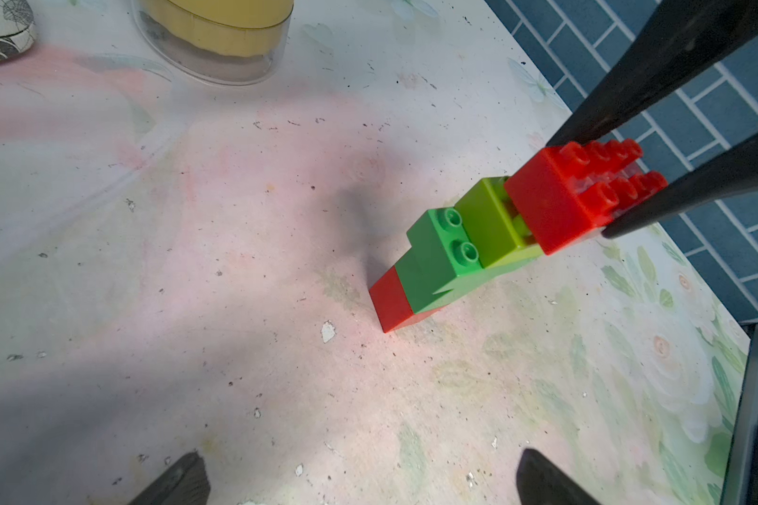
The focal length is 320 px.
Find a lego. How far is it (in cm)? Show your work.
Pixel: (570, 189)
Edge pixels: (560, 146), (608, 223)
Span in the image = sqrt((608 - 560)^2 + (223 - 146)^2) = 91 px
Actual span ≈ 2.7 cm
Distance from the camera = focal length * actual span / span in the image = 320 * 2.7 / 91 = 9.5 cm
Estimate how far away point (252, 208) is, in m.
0.215
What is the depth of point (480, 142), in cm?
35.8
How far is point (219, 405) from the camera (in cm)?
16.5
